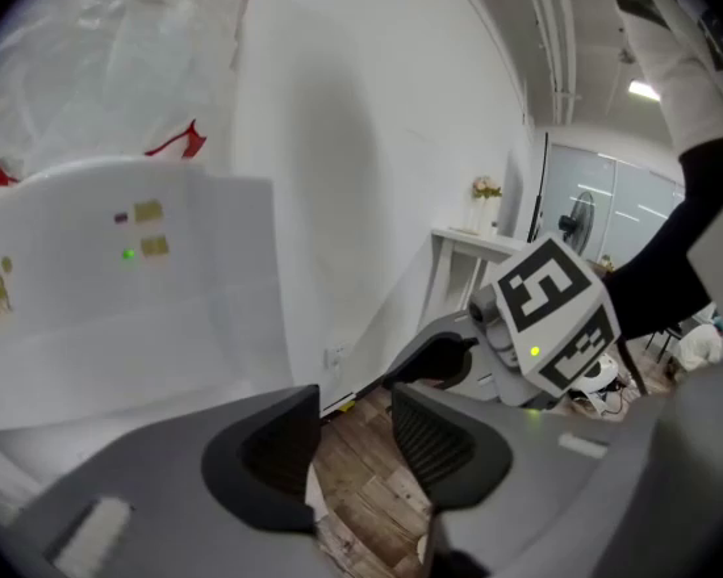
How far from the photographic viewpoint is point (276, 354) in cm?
44.2

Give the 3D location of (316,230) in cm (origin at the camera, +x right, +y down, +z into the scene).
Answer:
(-9.7, -12.6, 41.1)

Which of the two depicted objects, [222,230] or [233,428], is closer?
[233,428]

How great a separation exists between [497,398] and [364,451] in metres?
0.72

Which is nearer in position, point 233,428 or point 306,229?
point 233,428

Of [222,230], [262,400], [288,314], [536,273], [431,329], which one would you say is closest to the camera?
[262,400]

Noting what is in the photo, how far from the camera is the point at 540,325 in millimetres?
88

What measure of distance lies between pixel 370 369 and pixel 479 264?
108.0 cm

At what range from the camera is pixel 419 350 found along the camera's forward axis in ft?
0.64

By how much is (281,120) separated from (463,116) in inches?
30.99

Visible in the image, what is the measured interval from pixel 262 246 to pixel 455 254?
0.70 m

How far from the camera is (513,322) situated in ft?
0.35

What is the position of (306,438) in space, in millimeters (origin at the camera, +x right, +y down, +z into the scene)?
(-26, 73, 81)

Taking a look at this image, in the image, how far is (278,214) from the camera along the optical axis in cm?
34.1

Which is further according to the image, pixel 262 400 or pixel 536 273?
pixel 536 273

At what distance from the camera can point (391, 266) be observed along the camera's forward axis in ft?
2.08

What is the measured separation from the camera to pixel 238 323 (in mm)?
349

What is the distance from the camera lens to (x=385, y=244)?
578 mm

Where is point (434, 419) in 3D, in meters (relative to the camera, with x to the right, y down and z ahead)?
(0.028, 0.050, 0.065)

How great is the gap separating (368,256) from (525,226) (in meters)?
3.05

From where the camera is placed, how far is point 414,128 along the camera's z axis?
1.570 feet

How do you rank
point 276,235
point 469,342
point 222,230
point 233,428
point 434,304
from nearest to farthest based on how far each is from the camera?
point 233,428 < point 469,342 < point 222,230 < point 276,235 < point 434,304

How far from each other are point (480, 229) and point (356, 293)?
81.7 centimetres
